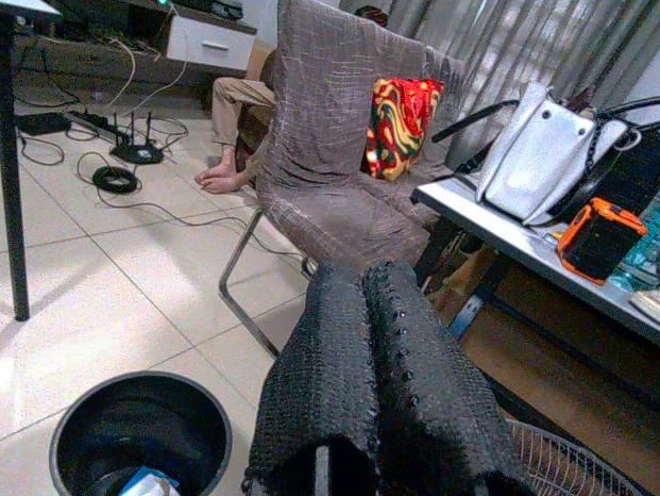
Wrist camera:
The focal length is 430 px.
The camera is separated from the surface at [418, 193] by 605 mm.
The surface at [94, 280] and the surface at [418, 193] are 953 mm apart.
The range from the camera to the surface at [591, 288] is 509 mm.
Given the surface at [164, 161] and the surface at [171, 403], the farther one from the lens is the surface at [164, 161].
